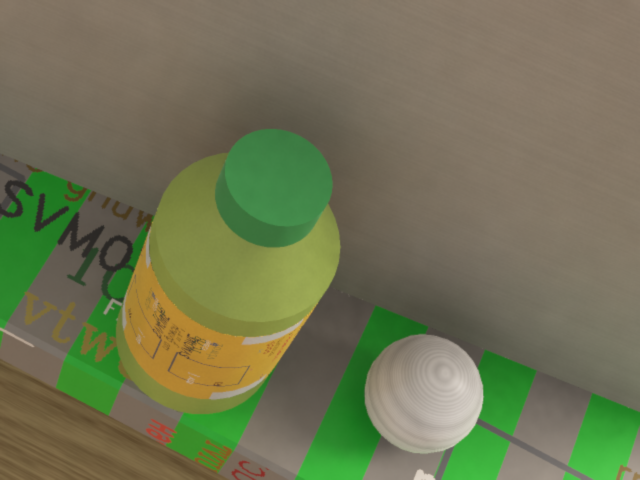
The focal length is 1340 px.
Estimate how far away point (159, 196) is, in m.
0.463
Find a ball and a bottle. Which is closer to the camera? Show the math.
Ball: pixel (423, 394), depth ≈ 43.1 cm
Bottle: pixel (229, 272), depth ≈ 37.1 cm
Compare the depths: 37.1 < 43.1
Answer: bottle
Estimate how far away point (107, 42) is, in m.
0.398
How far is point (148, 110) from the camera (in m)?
0.421
